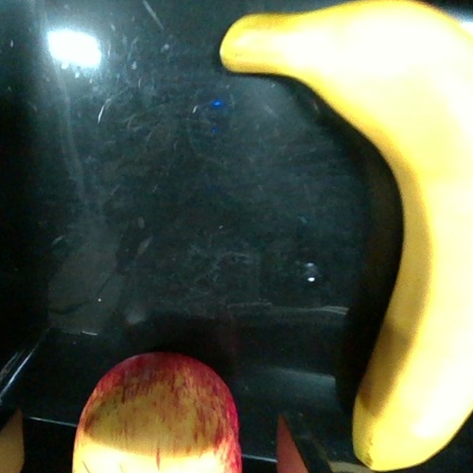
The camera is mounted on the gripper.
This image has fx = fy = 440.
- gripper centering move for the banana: right 8.2 cm, then up 11.5 cm
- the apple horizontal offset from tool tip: right 0.4 cm
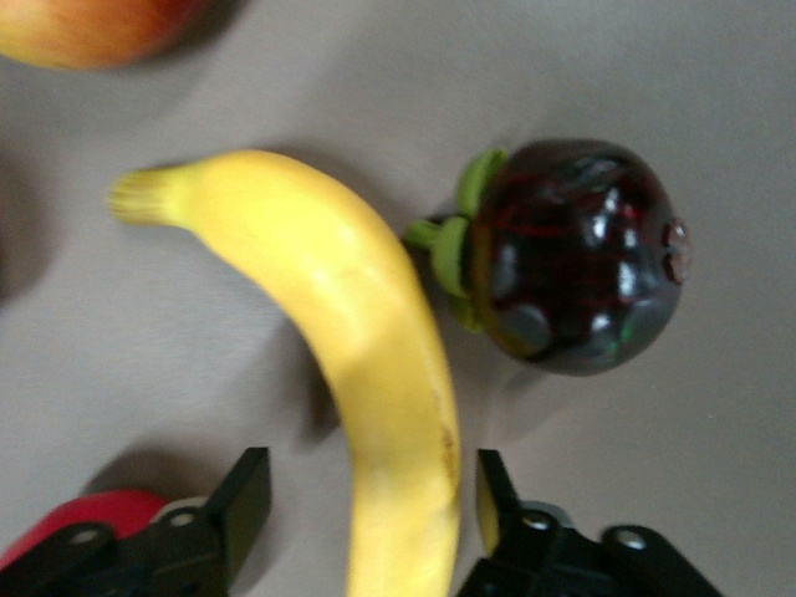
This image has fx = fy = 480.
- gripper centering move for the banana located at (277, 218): left 2.3 cm, then up 8.8 cm
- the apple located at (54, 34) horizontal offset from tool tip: left 7.3 cm
